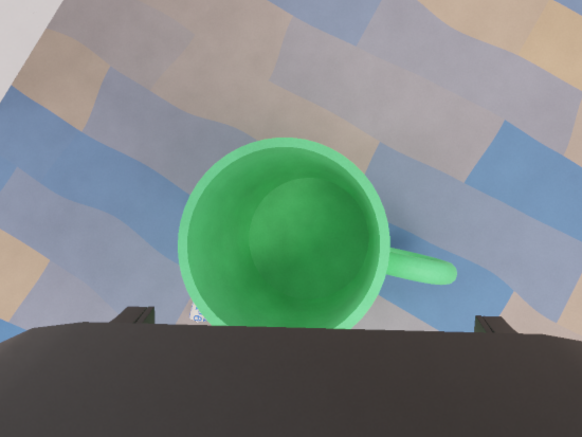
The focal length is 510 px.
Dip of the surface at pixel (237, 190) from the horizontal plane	88 deg
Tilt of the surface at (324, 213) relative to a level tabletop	0 deg
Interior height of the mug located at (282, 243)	9 centimetres
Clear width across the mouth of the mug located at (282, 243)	8 centimetres
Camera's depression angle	82 deg
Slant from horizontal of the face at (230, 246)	87 deg
